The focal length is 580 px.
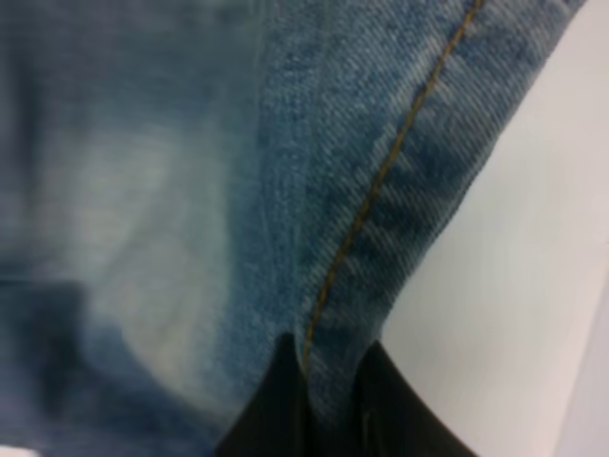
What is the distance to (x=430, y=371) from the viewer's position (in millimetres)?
349

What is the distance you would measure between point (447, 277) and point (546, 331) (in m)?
0.092

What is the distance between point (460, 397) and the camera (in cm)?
37.2

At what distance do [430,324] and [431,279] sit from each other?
0.028 metres

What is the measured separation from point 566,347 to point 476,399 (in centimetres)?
7.0

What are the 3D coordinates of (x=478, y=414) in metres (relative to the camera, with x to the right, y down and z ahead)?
(0.112, 0.120, 0.382)

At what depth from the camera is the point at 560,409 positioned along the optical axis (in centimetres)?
40.1

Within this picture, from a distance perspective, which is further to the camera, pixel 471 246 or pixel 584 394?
pixel 584 394

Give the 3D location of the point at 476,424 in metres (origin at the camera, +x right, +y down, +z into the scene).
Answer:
(0.111, 0.127, 0.383)

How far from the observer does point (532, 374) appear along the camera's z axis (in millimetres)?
384

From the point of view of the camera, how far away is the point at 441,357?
349 millimetres

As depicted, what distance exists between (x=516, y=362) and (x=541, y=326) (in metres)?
0.028

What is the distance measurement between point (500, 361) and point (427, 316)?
7.0cm

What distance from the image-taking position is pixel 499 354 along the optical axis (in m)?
0.368

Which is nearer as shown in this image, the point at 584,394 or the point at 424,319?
the point at 424,319

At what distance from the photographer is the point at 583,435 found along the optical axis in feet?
1.352

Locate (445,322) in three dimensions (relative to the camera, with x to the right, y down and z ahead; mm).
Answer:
(82, 54, 342)

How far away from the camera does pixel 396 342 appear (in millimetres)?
333

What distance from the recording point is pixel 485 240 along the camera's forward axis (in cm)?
33.6
